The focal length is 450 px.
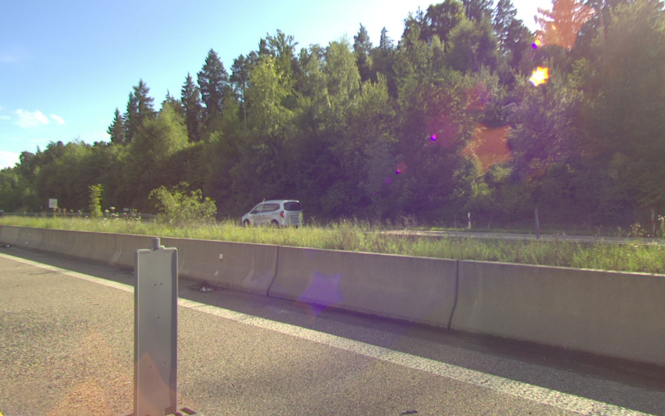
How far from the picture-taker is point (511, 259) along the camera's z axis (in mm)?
5321

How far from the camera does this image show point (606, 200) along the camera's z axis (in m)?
22.9

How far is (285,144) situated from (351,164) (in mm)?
5898

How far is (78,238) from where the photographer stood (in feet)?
48.8

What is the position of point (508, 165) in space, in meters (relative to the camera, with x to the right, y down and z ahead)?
(13.08, -3.05, 33.16)

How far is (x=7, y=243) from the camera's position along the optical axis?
2081 centimetres

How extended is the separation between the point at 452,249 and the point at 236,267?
4.28 metres

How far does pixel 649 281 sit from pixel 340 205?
3101 centimetres

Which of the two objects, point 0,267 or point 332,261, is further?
point 0,267

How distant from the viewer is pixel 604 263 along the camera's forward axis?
15.9 feet

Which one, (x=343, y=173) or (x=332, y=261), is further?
(x=343, y=173)

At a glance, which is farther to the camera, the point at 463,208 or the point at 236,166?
the point at 236,166

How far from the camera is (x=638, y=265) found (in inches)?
177

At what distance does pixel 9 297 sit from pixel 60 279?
2065 mm

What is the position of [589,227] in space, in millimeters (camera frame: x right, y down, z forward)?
(13551, 992, 23393)

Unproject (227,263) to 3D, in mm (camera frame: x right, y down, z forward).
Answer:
(-2044, 1055, 8969)

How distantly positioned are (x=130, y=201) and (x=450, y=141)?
184 feet

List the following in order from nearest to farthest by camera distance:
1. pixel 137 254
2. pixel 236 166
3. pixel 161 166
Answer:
pixel 137 254 → pixel 236 166 → pixel 161 166

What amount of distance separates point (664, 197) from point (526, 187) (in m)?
7.14

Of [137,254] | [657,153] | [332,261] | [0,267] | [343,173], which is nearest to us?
[332,261]

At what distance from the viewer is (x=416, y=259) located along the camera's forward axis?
19.4ft

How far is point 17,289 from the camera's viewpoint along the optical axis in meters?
8.97

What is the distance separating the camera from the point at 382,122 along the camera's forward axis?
3334 centimetres
